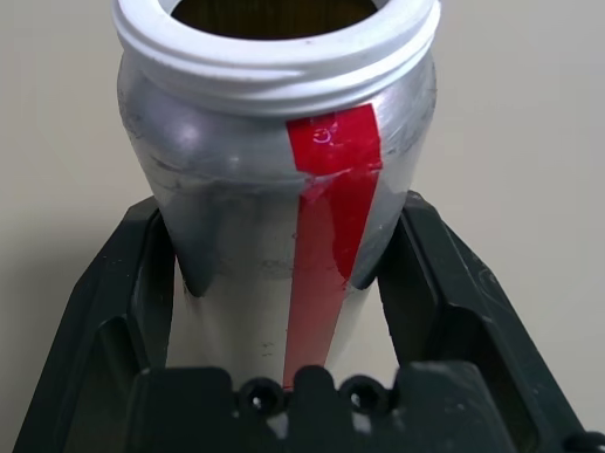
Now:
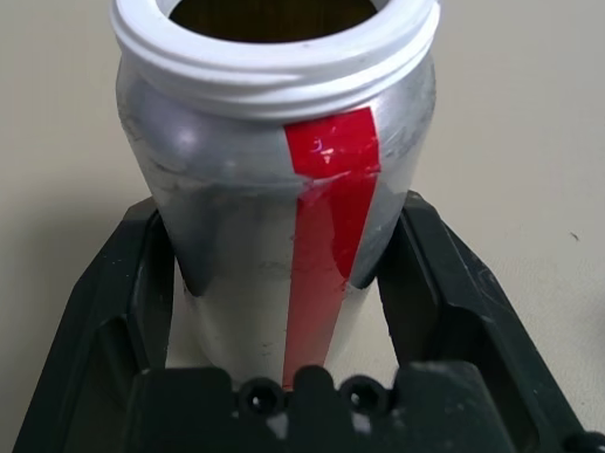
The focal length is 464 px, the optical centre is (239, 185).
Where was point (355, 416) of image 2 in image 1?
on the gripper
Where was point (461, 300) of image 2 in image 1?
on the gripper
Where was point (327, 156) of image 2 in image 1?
moved
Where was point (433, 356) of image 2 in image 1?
on the gripper
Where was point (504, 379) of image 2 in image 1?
on the gripper
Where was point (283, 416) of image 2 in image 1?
on the gripper
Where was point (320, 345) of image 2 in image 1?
on the gripper
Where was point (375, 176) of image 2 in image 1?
on the gripper
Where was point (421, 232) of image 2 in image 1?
on the gripper
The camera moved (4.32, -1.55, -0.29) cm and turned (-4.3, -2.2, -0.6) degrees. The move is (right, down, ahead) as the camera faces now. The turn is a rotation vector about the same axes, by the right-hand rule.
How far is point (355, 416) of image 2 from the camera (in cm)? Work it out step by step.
In image 1: it moves with the camera, so can't triangulate
Depth by eye ≈ 5.7 cm
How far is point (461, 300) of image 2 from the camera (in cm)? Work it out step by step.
In image 1: it moves with the camera, so can't triangulate
Depth by eye ≈ 7.6 cm
